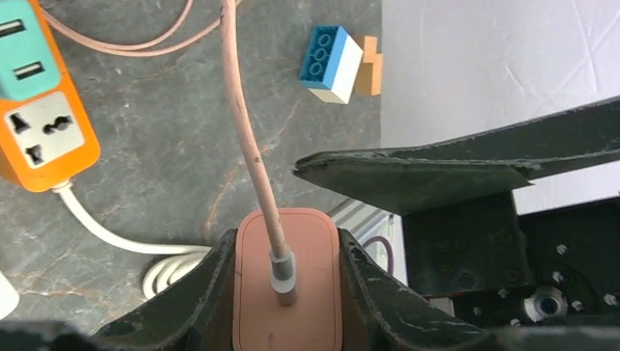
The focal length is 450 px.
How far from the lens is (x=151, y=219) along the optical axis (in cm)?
34.7

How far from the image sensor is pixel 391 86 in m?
0.66

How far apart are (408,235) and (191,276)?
4.97 inches

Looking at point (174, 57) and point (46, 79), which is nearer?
point (46, 79)

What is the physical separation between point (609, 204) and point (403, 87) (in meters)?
0.49

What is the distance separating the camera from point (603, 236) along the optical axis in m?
0.17

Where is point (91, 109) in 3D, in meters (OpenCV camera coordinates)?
(-0.145, -0.044, 0.291)

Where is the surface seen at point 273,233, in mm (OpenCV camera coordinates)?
(-9, 15, 114)

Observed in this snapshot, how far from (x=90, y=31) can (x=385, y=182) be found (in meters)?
0.23

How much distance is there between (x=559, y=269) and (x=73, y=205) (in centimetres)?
27.0

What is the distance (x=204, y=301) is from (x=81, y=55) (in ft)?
0.82

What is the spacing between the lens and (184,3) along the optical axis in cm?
33.5

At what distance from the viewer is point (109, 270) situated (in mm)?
324

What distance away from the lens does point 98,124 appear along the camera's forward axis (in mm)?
296

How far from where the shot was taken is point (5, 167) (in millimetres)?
235

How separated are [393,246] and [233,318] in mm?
674

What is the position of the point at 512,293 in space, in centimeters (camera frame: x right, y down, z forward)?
(8.1, 4.8, 18.3)

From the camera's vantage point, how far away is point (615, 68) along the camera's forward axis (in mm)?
507

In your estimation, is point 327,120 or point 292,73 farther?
point 327,120

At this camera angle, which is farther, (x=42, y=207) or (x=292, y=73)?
(x=292, y=73)

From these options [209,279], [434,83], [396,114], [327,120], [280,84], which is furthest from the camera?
[396,114]

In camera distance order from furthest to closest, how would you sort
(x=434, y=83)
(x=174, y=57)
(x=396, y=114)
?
(x=396, y=114) → (x=434, y=83) → (x=174, y=57)

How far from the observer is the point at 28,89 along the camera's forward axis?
18.8cm
